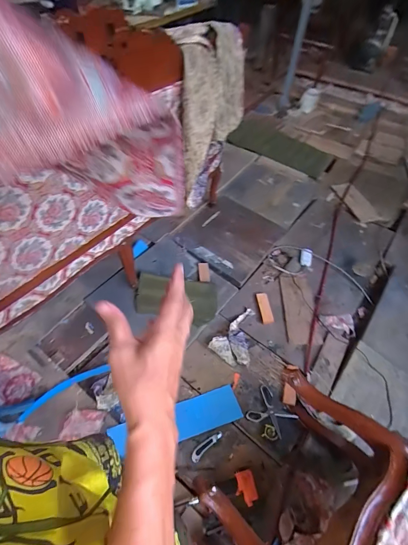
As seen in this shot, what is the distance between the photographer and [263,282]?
171.5 centimetres

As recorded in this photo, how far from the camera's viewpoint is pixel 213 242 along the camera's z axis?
1.874 m

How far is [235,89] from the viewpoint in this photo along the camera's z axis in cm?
125.2

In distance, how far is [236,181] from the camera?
216.3cm

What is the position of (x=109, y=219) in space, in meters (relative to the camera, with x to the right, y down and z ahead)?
(-0.361, -0.202, 1.111)

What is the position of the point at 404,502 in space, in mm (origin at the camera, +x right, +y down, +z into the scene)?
(406, 468, 592)

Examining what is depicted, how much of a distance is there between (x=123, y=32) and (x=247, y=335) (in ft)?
4.145

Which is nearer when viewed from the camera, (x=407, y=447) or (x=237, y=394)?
(x=407, y=447)

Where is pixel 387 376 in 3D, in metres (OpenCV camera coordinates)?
(0.868, 0.491, 1.376)

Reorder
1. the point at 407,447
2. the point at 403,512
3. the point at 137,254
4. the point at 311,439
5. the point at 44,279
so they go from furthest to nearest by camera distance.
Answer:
the point at 137,254 > the point at 311,439 > the point at 44,279 > the point at 407,447 > the point at 403,512

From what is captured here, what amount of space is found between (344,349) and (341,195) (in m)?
1.229

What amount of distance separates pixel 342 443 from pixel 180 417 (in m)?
0.655

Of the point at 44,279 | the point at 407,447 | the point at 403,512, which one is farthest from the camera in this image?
the point at 44,279

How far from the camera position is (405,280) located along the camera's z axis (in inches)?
67.56

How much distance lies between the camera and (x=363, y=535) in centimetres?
56.5

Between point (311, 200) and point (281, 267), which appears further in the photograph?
point (311, 200)

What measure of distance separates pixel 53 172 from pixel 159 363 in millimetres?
709

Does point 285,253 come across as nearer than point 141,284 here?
No

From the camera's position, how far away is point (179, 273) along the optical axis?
1.142ft

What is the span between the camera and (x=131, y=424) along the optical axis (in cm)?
28.2

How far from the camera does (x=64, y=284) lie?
1164 millimetres

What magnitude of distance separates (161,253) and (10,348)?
88.5 centimetres

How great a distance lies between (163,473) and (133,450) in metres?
0.035
